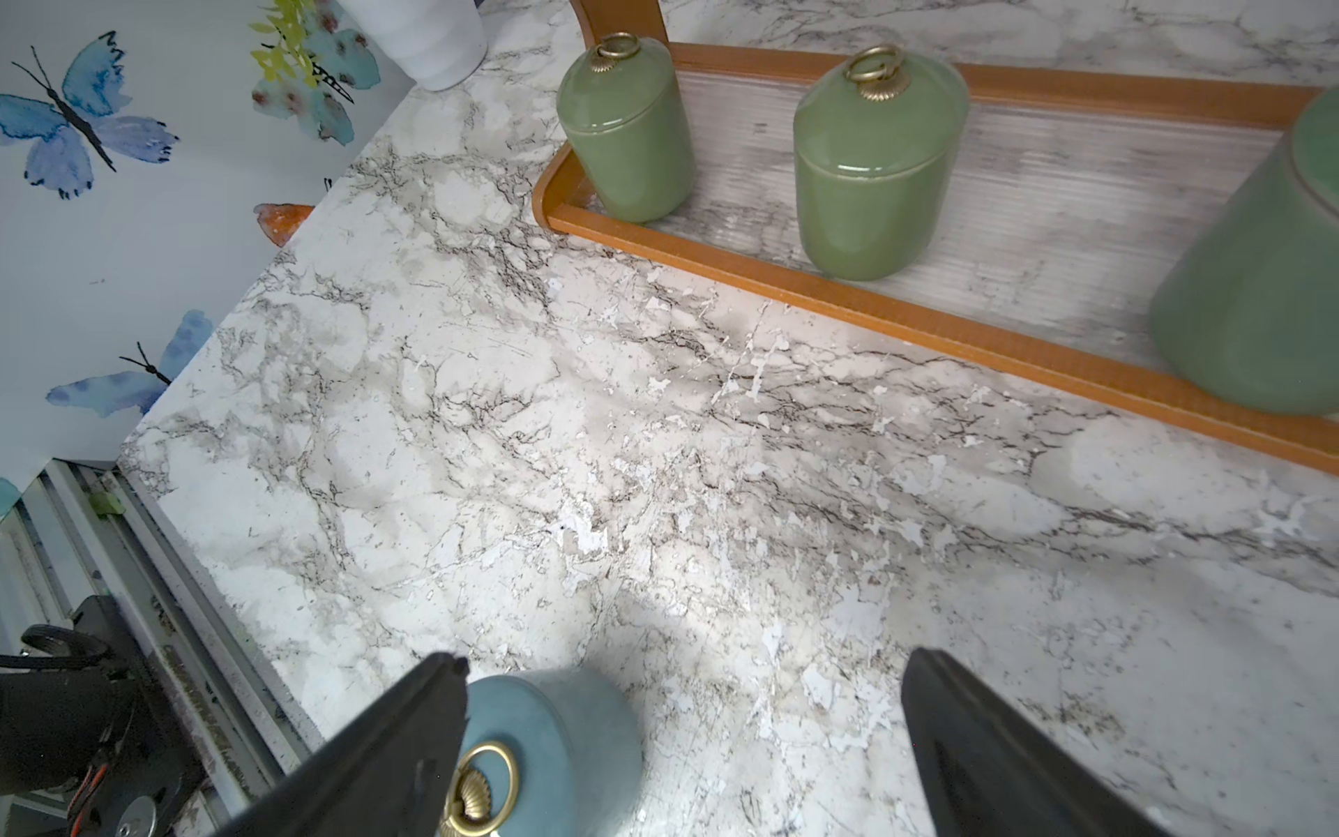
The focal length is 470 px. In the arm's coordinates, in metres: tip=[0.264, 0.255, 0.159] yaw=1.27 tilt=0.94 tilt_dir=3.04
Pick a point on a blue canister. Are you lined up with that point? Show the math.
Blue canister: at (546, 777)
Going straight down, the gripper lands at: (767, 671)
Error right in the image ≈ -0.070 m
Error up in the image ≈ -0.029 m
Image right, in the arm's axes = (cos(yaw), sin(yaw)) = (cos(1.27), sin(1.27)) = (0.296, 0.955)
Image up, in the arm's axes = (-sin(yaw), cos(yaw)) = (-0.955, 0.296)
Move = error right * image right + error up * image up = -0.070 * (0.296, 0.955) + (-0.029) * (-0.955, 0.296) = (0.007, -0.075) m
Goal = tip + move = (0.264, 0.255) + (0.007, -0.075) = (0.271, 0.180) m
Length of the move = sqrt(0.007^2 + (-0.075)^2) = 0.075 m
Lined up (within 0.02 m)? 0.075 >= 0.02, so no
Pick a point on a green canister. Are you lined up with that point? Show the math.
Green canister: at (881, 114)
Going straight down, the gripper lands at: (767, 671)
Error right in the image ≈ 0.074 m
Error up in the image ≈ 0.201 m
Image right, in the arm's axes = (cos(yaw), sin(yaw)) = (cos(1.27), sin(1.27)) = (0.296, 0.955)
Image up, in the arm's axes = (-sin(yaw), cos(yaw)) = (-0.955, 0.296)
Move = error right * image right + error up * image up = 0.074 * (0.296, 0.955) + 0.201 * (-0.955, 0.296) = (-0.170, 0.130) m
Goal = tip + move = (0.264, 0.255) + (-0.170, 0.130) = (0.094, 0.385) m
Length of the move = sqrt((-0.170)^2 + 0.130^2) = 0.214 m
Lined up (within 0.02 m)? 0.214 >= 0.02, so no
